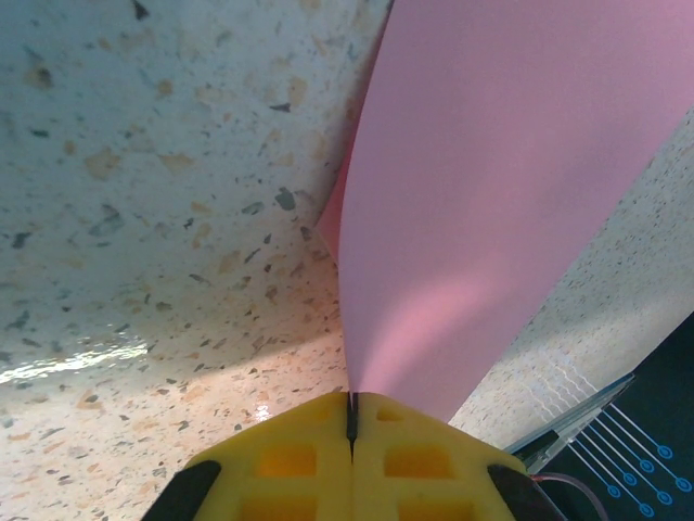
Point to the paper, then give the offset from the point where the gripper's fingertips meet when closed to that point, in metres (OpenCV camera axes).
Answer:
(499, 185), offset (0.035, -0.052, 0.008)

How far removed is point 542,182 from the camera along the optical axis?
0.112 metres

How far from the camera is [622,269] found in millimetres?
213

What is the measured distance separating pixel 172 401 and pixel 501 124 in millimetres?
91

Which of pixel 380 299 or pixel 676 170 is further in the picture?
pixel 676 170

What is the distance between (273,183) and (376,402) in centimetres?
4.6

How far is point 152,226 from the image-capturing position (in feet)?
0.203

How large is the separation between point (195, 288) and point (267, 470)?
0.033 m

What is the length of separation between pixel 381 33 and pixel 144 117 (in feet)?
0.116

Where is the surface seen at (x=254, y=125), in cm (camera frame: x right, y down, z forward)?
(-1.3, -1.9, 6.1)

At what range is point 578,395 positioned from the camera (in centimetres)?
41.6

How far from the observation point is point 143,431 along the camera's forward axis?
0.299 ft

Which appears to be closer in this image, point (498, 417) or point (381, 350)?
point (381, 350)

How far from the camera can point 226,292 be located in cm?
7.8

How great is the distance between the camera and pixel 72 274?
0.060 m

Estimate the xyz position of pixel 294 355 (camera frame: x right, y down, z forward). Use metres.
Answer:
(-0.013, 0.023, 0.104)

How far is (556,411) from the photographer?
1.341 ft

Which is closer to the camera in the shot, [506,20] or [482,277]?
[506,20]
